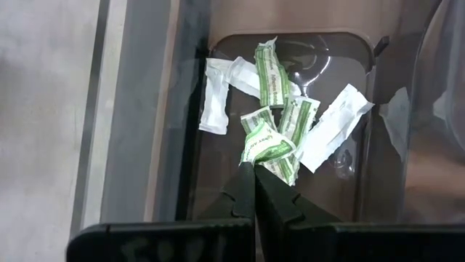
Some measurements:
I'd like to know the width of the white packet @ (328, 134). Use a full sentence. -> From the image, the width of the white packet @ (328, 134) is estimated at 0.8 inches.
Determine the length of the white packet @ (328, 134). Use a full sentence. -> The longest side of the white packet @ (328, 134) is approximately 2.3 inches.
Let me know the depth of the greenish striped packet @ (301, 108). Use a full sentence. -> The greenish striped packet @ (301, 108) sits 6.3 inches from the camera.
